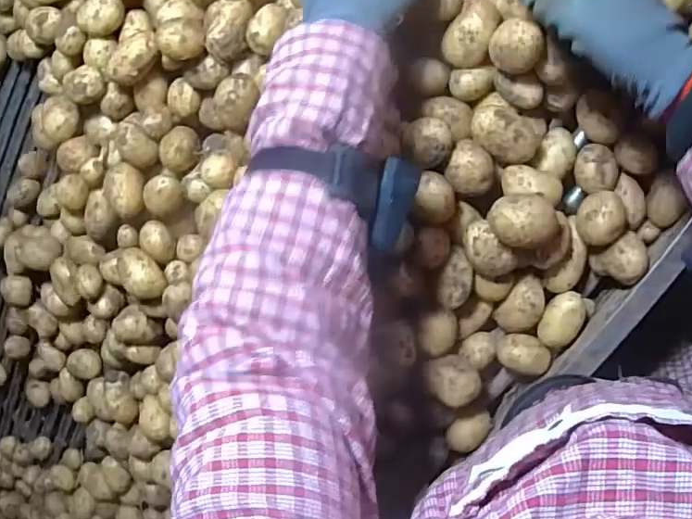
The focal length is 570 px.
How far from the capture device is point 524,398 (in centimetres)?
50.4

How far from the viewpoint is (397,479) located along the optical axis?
0.580m

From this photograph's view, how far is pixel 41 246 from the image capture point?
2.220 ft

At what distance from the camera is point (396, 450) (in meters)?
0.571

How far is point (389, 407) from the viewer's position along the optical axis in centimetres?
55.5

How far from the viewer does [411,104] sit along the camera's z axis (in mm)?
506

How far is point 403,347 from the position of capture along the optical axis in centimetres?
53.1

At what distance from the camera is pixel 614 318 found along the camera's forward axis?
1.603 feet

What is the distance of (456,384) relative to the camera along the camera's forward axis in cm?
51.2
